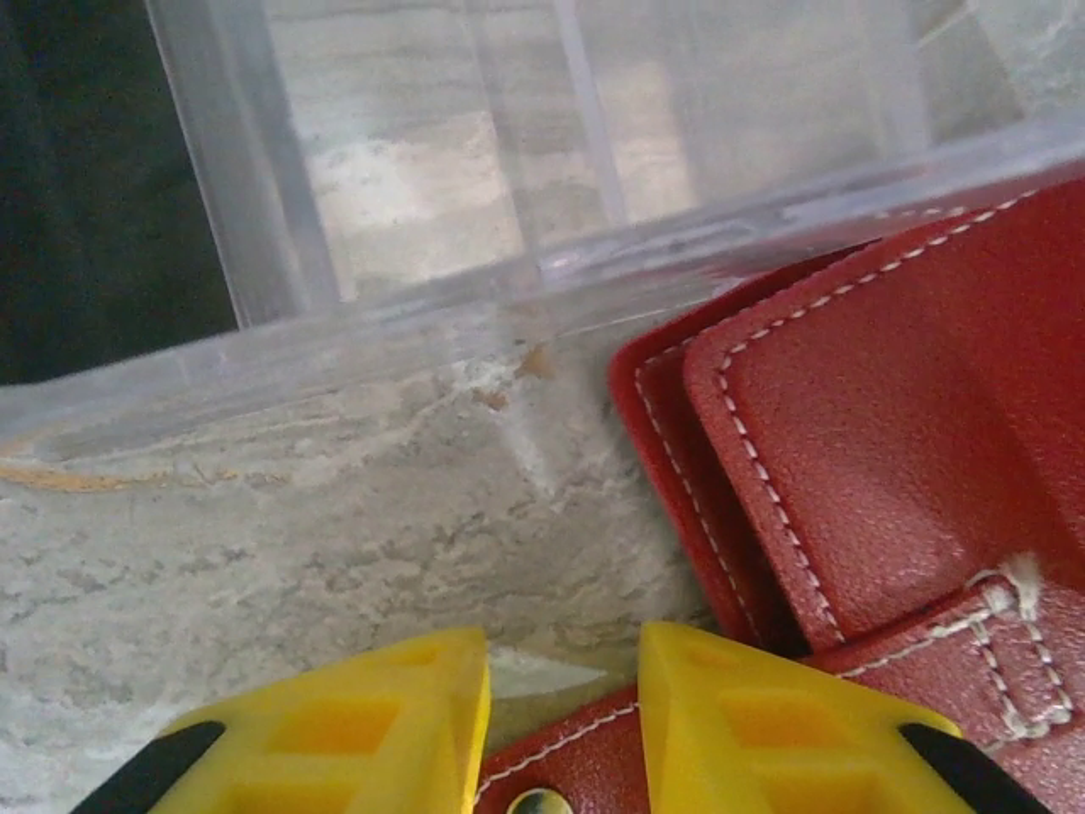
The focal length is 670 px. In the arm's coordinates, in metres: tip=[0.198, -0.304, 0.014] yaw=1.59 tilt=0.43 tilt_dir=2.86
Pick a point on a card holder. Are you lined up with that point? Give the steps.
Card holder: pixel (899, 441)
Where the gripper would land: (558, 652)
Error right in the image ≈ 0.037 m
Error up in the image ≈ 0.031 m
Image right, in the arm's axes = (cos(yaw), sin(yaw)) = (cos(1.59), sin(1.59)) = (-0.019, 1.000)
Image up, in the arm's axes = (-sin(yaw), cos(yaw)) = (-1.000, -0.019)
Move = error right * image right + error up * image up = 0.037 * (-0.019, 1.000) + 0.031 * (-1.000, -0.019) = (-0.032, 0.036) m
New position = tip + move = (0.198, -0.304) + (-0.032, 0.036) = (0.166, -0.268) m
Distance to move = sqrt((-0.032)^2 + 0.036^2) = 0.048 m
Lined up (within 0.02 m)? 0.048 >= 0.02, so no
